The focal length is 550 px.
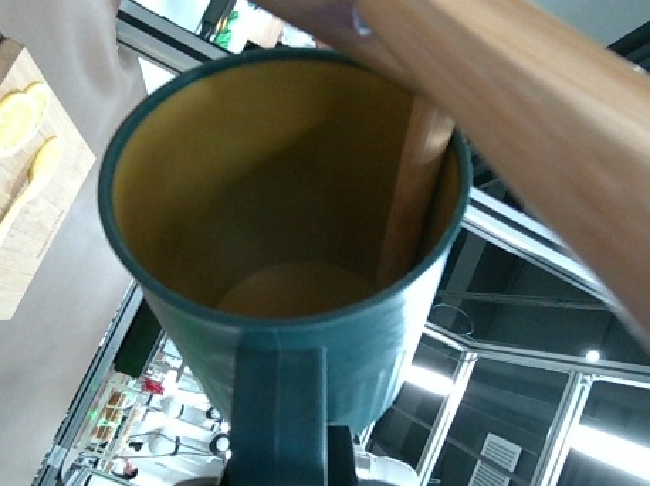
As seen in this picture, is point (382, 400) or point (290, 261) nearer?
point (382, 400)

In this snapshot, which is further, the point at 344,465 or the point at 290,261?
the point at 290,261

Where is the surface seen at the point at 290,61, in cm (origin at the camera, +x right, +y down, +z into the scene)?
(-0.8, -4.3, 13.3)

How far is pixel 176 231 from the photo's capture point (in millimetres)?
148

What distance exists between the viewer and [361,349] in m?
0.109

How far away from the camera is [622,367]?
122.8cm

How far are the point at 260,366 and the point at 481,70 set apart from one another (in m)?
0.061

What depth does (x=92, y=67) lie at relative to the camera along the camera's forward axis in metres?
0.606

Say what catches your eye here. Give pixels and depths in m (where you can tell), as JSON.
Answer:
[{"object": "pole", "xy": [538, 64]}, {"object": "thin peg", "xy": [415, 193], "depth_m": 0.129}]

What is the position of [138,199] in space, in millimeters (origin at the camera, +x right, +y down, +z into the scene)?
(-43, -10, 127)

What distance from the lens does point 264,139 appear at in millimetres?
149

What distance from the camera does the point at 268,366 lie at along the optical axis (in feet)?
0.325

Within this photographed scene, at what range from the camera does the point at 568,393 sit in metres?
1.373

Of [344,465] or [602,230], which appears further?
[344,465]

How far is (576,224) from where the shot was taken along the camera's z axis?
64 millimetres

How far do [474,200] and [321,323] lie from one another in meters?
0.609

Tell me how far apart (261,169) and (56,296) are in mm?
892

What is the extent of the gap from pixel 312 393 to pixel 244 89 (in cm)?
7.7
